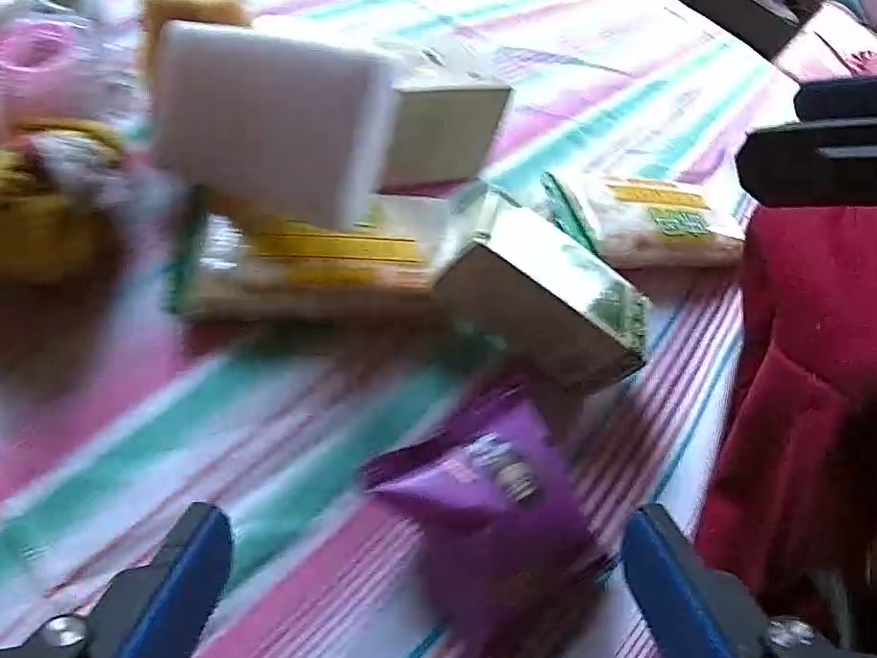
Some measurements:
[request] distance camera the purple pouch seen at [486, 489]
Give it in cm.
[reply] 14.1cm
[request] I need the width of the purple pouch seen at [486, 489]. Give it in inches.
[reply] 1.7in
